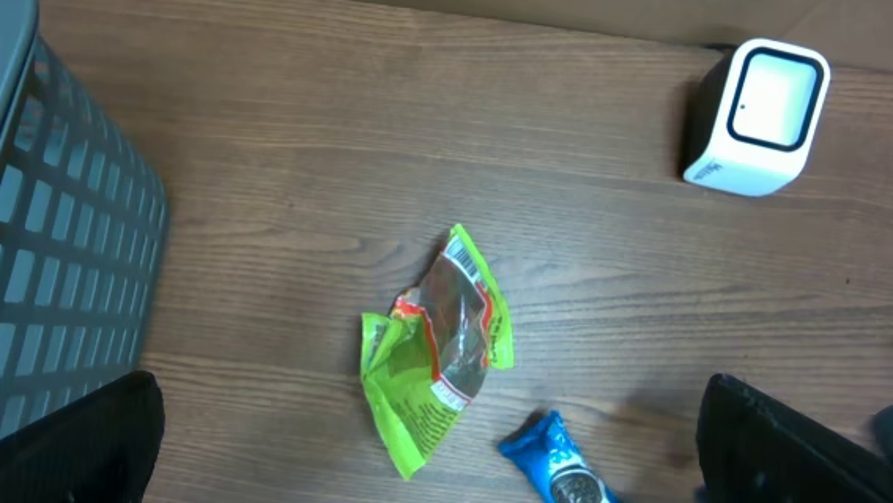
gripper lateral delta to the grey basket at pixel (13, 251) (cm; positive means right) ... -20.8
fingertips to the grey basket at pixel (13, 251) along approach axis (cm) ... 15.1
